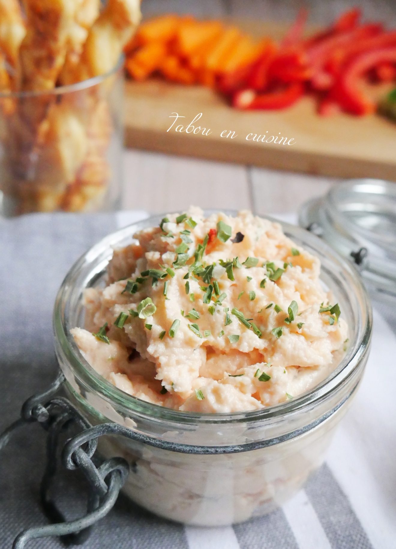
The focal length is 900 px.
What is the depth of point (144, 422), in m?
0.26
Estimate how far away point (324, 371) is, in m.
0.27
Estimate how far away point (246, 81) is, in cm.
59.3
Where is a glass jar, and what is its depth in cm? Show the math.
Position in the image: (214, 442)
Endpoints: (69, 396), (342, 416)
Apparent size = √((342 - 69)² + (416 - 396)²) = 274 px
True size ≈ 8.3 cm
Distance from the camera = focal length · true size / apparent size = 900 · 8.3 / 274 = 27.3 cm
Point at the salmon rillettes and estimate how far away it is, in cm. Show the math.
Position in the image: (211, 315)
Endpoints: (86, 313), (346, 324)
Apparent size = √((346 - 86)² + (324 - 313)²) = 260 px
True size ≈ 7.9 cm
Distance from the camera = focal length · true size / apparent size = 900 · 7.9 / 260 = 27.3 cm
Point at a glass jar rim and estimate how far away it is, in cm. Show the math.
Position in the image: (191, 416)
Endpoints: (55, 330), (365, 350)
Apparent size = √((365 - 55)² + (350 - 330)²) = 311 px
True size ≈ 9.3 cm
Distance from the camera = focal length · true size / apparent size = 900 · 9.3 / 311 = 26.9 cm
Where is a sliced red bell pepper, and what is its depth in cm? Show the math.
Position in the image: (268, 98)
Endpoints: (232, 103), (303, 92)
Apparent size = √((303 - 232)² + (103 - 92)²) = 72 px
True size ≈ 4.6 cm
Distance from the camera = focal length · true size / apparent size = 900 · 4.6 / 72 = 57.5 cm
